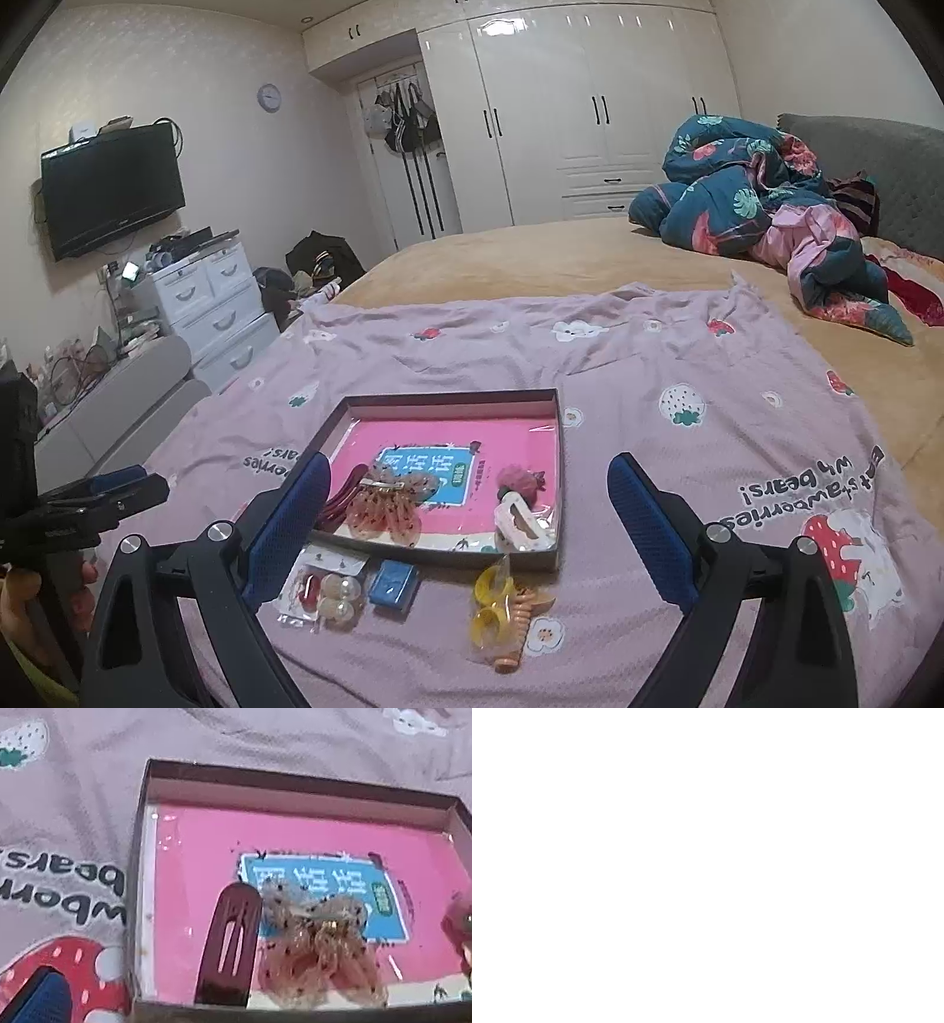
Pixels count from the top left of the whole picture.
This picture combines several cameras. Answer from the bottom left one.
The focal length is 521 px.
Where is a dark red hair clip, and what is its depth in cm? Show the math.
Pixel: (230, 951)
Edges: (206, 941), (257, 950)
Span in the image = sqrt((257 - 206)^2 + (950 - 941)^2) = 52 px
Actual span ≈ 3.4 cm
Distance = focal length * actual span / span in the image = 521 * 3.4 / 52 = 34.1 cm
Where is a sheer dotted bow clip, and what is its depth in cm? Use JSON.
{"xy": [320, 951], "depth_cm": 32.2}
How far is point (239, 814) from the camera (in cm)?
44.9
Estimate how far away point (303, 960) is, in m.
0.320
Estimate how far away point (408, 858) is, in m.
0.461
